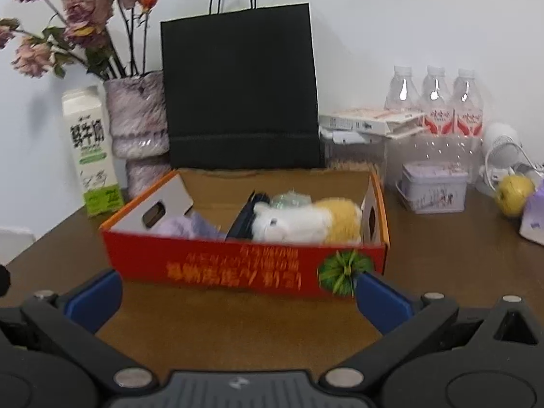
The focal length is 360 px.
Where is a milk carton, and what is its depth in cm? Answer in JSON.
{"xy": [92, 153], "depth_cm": 61.6}
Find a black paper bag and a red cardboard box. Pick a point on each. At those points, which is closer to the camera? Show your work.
Black paper bag: pixel (240, 86), depth ≈ 55.7 cm
Red cardboard box: pixel (240, 267), depth ≈ 37.8 cm
Comparison: 37.8 < 55.7
Answer: red cardboard box
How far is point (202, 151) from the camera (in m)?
0.610
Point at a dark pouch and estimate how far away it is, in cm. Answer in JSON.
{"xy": [244, 221], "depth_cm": 41.5}
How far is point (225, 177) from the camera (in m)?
0.601
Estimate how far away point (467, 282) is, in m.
0.351
